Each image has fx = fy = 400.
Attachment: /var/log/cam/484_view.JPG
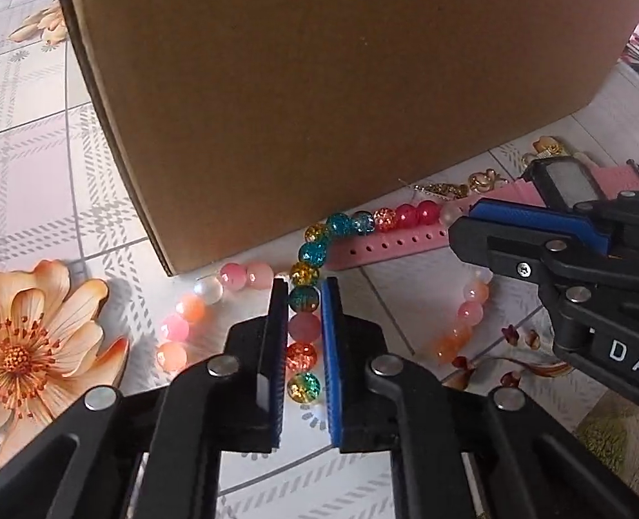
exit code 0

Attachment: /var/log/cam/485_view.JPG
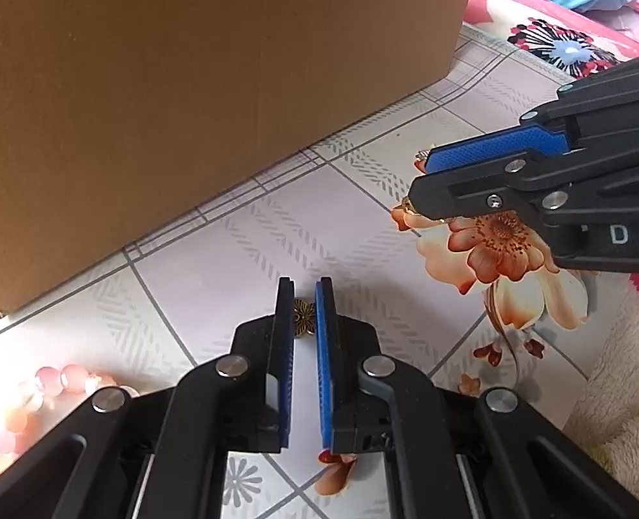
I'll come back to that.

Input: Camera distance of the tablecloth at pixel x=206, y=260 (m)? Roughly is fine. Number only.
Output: 0.14
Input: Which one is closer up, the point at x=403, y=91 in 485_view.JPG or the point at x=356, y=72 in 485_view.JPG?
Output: point at x=356, y=72 in 485_view.JPG
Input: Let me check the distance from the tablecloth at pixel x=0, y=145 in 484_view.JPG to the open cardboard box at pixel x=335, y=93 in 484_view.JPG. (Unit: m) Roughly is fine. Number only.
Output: 0.18
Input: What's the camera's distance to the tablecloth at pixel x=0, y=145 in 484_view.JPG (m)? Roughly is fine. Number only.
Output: 0.15
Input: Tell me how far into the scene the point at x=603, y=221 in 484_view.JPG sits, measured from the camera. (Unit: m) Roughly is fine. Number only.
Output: 0.13
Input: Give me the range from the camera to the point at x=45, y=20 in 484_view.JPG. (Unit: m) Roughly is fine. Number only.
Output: 0.21
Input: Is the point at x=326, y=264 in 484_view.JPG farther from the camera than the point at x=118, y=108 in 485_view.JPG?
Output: Yes.
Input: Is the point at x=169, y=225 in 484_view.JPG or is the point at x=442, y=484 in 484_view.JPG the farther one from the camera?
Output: point at x=169, y=225 in 484_view.JPG
